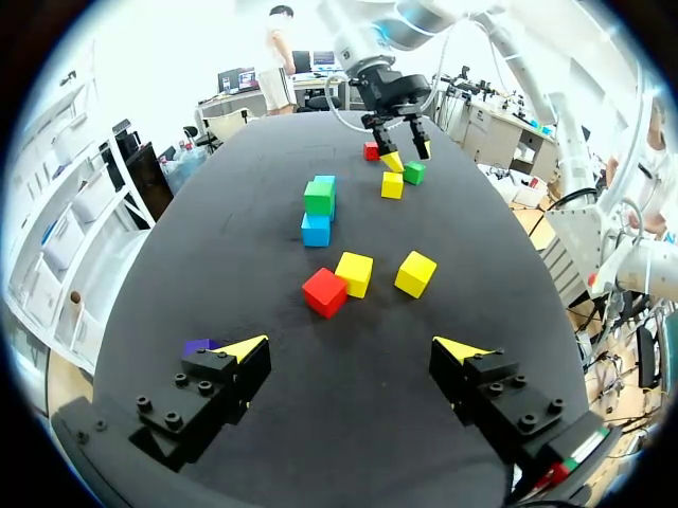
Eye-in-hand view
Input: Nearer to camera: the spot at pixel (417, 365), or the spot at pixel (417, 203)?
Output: the spot at pixel (417, 365)
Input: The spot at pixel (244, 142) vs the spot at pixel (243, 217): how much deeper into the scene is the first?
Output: 214 mm
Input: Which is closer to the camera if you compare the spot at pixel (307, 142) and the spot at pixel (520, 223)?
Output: the spot at pixel (520, 223)
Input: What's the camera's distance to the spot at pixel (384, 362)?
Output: 182 mm
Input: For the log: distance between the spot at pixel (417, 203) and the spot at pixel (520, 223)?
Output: 208 mm
